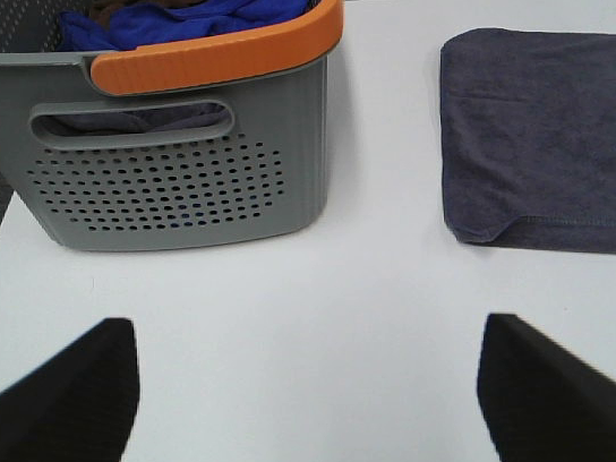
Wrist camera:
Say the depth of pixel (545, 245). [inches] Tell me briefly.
In this image, the depth of pixel (545, 245) is roughly 17.2 inches.

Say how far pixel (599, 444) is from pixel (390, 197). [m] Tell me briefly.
The 3D distance between pixel (599, 444) and pixel (390, 197) comes to 0.403 metres.

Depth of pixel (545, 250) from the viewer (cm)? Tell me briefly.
Along the camera's viewing axis, pixel (545, 250) is 43.4 centimetres out.

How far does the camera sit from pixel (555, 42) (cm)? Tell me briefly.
Relative to the camera, pixel (555, 42) sits at a depth of 60.4 centimetres.

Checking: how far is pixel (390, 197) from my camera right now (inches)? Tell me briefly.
The range from the camera to pixel (390, 197) is 18.8 inches.

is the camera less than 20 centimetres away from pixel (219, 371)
No

